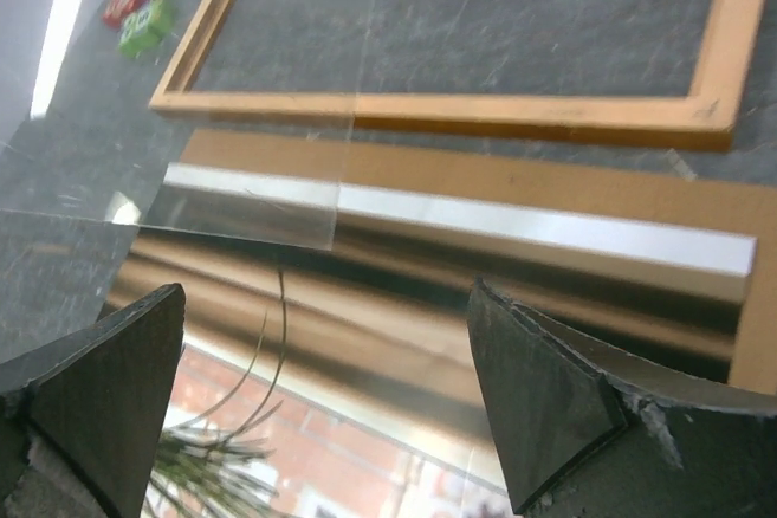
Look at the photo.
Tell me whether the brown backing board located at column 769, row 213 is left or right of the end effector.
Right
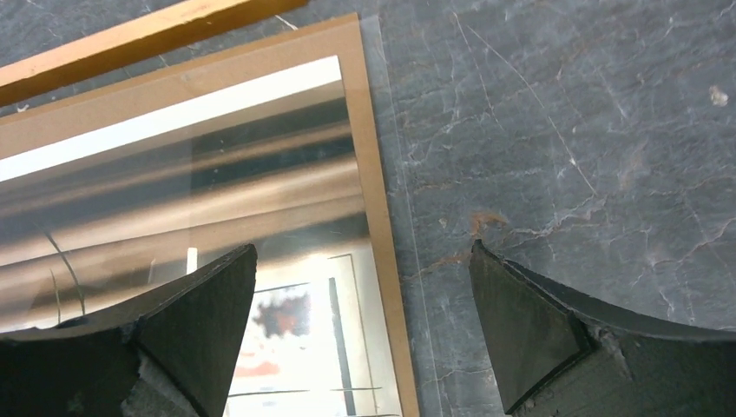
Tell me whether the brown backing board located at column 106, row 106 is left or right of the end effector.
Left
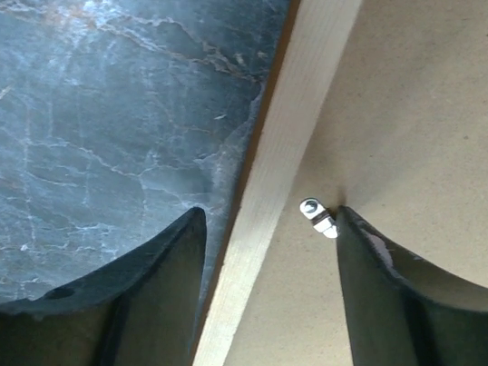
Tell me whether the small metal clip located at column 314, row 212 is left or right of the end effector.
Right
